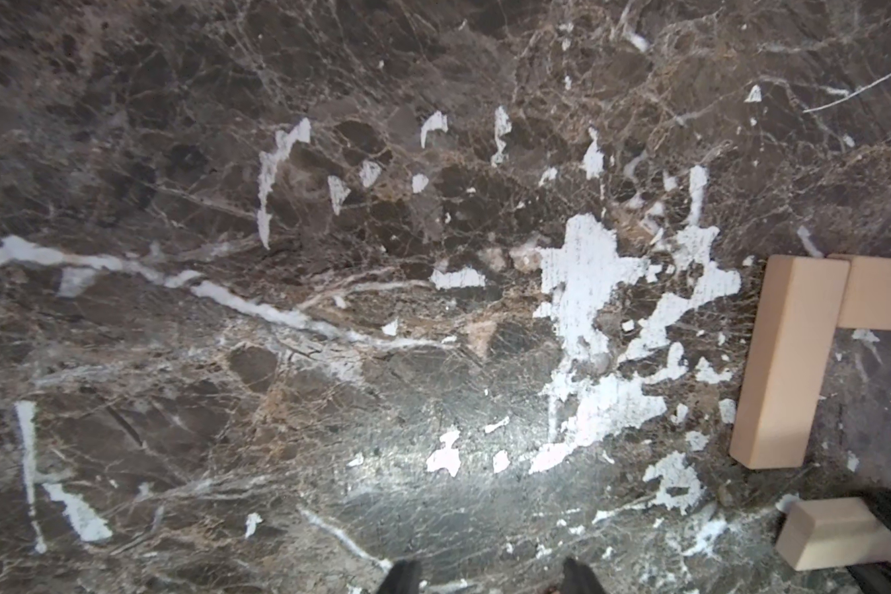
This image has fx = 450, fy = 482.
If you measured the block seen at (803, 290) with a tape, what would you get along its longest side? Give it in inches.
Probably 3.5 inches.

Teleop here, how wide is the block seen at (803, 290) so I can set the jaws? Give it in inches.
Something like 1.3 inches.

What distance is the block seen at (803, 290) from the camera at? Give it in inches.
Close to 7.3 inches.

